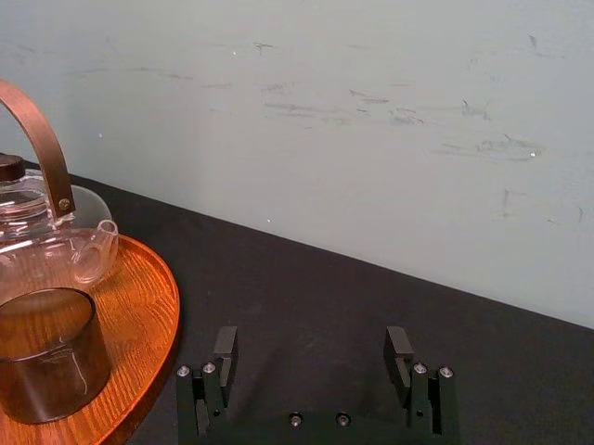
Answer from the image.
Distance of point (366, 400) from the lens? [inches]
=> 10.7 inches
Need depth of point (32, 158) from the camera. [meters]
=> 0.644 meters
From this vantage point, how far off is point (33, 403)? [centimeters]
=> 22.0 centimeters
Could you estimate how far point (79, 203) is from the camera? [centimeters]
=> 32.4 centimeters
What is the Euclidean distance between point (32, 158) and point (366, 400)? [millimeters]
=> 692 millimeters
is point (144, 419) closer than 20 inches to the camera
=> yes
